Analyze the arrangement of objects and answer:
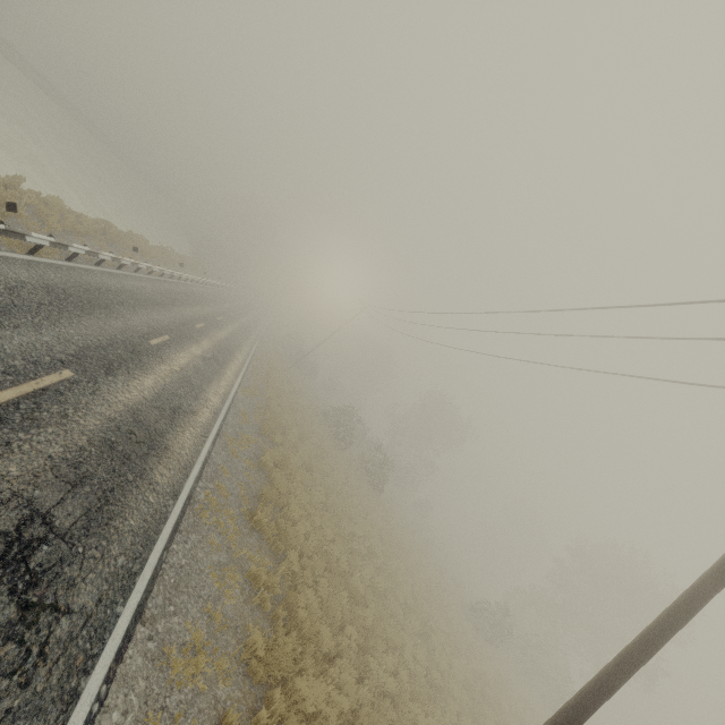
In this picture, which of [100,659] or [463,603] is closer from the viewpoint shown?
[100,659]

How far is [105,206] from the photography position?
27.3 meters

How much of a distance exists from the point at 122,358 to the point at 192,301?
1487 centimetres

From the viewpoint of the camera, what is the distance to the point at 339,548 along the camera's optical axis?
14195 millimetres

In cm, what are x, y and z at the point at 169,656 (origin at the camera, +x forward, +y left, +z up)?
(547, 292, -444)

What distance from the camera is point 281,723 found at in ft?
21.0

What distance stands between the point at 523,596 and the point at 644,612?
10.8m

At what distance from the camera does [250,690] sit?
20.7 ft

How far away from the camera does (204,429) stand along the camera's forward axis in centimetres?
1177

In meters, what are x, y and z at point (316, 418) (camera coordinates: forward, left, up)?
(32.12, 4.07, -4.97)

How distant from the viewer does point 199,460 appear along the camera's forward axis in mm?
10164

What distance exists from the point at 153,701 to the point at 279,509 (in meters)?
7.96

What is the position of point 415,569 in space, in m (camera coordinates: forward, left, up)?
(22.20, -3.23, -12.66)

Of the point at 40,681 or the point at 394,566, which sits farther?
the point at 394,566

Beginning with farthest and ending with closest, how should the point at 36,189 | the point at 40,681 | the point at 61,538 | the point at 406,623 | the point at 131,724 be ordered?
the point at 36,189, the point at 406,623, the point at 61,538, the point at 131,724, the point at 40,681

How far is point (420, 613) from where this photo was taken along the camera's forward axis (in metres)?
16.5

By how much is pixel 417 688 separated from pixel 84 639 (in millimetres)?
10499

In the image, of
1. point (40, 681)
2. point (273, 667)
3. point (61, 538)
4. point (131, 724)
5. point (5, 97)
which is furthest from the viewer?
point (5, 97)

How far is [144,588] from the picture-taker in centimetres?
581

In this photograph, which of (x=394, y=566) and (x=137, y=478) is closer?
(x=137, y=478)

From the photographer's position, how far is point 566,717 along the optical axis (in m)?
5.02
